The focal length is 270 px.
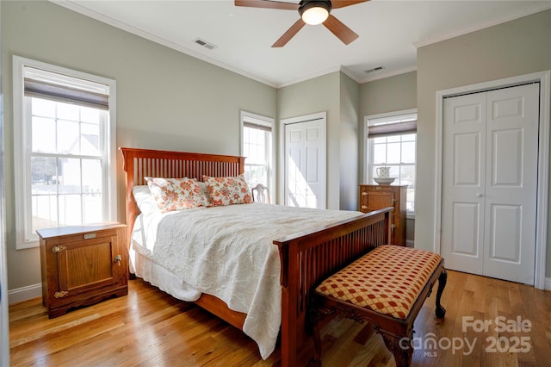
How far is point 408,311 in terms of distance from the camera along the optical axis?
4.35ft

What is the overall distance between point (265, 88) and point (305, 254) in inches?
153

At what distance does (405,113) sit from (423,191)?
1.47 meters

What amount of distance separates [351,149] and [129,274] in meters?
3.66

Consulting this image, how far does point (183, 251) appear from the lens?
2.15 m

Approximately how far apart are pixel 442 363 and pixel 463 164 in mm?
2337

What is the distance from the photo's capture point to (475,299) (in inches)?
97.3

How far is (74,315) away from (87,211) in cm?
111

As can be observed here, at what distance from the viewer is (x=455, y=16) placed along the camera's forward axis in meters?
2.85

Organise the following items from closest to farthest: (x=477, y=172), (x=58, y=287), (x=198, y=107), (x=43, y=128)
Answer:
(x=58, y=287) → (x=43, y=128) → (x=477, y=172) → (x=198, y=107)

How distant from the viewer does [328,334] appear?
191 centimetres

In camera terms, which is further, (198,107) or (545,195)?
(198,107)

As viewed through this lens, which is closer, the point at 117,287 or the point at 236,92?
the point at 117,287

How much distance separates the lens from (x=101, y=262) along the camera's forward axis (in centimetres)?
237

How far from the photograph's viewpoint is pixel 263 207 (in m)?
3.13

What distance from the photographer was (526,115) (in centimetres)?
280

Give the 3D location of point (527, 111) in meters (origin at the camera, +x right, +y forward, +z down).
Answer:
(2.63, 2.79, -0.75)

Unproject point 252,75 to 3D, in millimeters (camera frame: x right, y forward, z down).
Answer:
(-384, 4500, -1817)

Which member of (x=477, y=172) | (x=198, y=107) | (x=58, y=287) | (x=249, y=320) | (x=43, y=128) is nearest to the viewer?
(x=249, y=320)

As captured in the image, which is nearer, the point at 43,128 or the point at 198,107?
the point at 43,128

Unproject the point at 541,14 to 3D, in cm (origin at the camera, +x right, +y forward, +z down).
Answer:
(266, 268, -169)

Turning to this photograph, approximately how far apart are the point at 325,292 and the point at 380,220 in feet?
4.14

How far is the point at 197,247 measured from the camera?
2.04 meters
